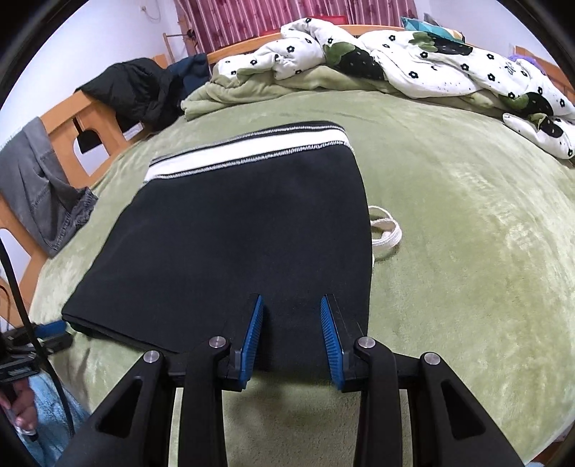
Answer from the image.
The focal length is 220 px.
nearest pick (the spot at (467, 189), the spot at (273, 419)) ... The spot at (273, 419).
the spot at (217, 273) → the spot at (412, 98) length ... 66.3 centimeters.
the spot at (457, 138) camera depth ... 29.4 centimeters.
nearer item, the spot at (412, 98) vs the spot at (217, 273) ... The spot at (217, 273).
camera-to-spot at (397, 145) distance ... 29.3 centimeters.
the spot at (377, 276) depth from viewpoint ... 16.8 centimeters.
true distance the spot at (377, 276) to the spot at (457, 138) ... 35.6 centimeters.
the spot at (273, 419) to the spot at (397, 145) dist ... 37.0 centimeters.
